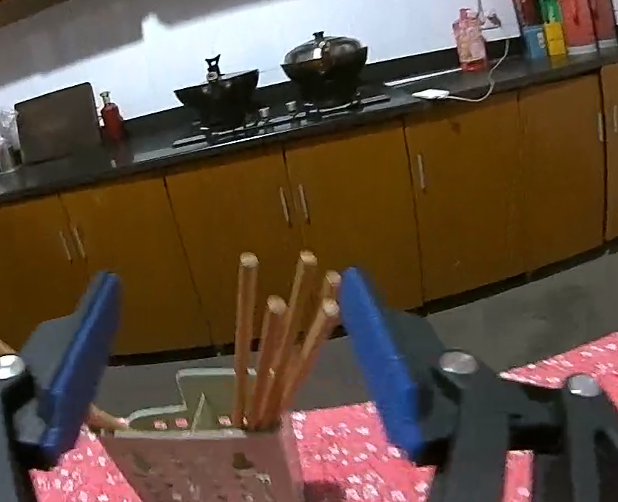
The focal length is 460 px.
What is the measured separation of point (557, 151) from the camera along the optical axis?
142.2cm

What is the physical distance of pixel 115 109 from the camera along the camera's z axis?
1757 mm

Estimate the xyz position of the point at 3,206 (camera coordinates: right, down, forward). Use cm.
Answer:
(-108.6, -11.9, 137.1)

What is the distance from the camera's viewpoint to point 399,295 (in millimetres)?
1594

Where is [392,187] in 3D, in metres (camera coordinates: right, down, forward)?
(0.268, -0.193, 1.431)

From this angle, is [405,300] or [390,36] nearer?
[405,300]

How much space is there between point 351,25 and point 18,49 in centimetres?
155.9

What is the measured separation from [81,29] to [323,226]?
4.533 feet

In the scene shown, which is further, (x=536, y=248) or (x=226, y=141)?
(x=536, y=248)

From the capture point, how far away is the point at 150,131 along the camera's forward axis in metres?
1.847

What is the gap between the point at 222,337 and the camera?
5.330ft

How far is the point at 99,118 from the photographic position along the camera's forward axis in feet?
5.896

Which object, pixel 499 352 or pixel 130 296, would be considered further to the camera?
pixel 130 296

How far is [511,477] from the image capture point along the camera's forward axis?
0.338 metres

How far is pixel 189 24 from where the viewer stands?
169.9 cm

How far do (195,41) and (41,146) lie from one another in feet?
2.826

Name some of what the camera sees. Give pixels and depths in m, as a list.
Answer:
- perforated metal utensil holder (212, 463): 0.286 m

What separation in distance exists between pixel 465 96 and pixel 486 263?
1.967 ft
